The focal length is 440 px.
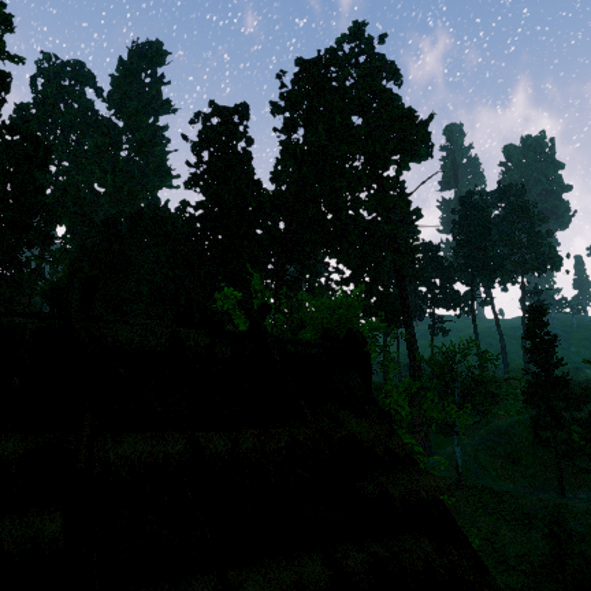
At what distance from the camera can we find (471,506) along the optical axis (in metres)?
27.9

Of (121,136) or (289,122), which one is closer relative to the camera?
(289,122)

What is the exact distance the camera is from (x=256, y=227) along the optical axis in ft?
147

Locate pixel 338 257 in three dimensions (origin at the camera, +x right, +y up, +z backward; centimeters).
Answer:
(414, 378, -4123)

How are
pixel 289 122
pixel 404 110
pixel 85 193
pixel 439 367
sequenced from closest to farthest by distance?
1. pixel 439 367
2. pixel 289 122
3. pixel 404 110
4. pixel 85 193

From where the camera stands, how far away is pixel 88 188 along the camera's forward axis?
71239 millimetres

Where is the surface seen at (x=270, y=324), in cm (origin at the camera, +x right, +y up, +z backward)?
(-64, -70, -1164)

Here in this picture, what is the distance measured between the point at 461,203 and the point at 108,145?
58.3 meters

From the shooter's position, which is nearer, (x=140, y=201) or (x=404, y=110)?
(x=404, y=110)

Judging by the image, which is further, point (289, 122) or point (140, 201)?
point (140, 201)

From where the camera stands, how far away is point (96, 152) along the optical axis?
221 feet

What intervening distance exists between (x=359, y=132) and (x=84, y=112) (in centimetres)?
4693

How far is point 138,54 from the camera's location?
7691 centimetres

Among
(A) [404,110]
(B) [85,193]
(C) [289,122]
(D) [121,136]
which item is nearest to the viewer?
(C) [289,122]

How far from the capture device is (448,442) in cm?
5299

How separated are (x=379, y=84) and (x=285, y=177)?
56.0 feet

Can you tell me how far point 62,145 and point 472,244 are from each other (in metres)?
67.5

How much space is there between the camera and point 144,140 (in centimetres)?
7237

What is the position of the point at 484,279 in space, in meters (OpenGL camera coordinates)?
(32.97, 3.08, -74.78)

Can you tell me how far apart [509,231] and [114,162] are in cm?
6783

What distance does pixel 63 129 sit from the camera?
72.4 meters

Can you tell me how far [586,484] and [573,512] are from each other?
15.1 m

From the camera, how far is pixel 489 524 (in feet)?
85.8
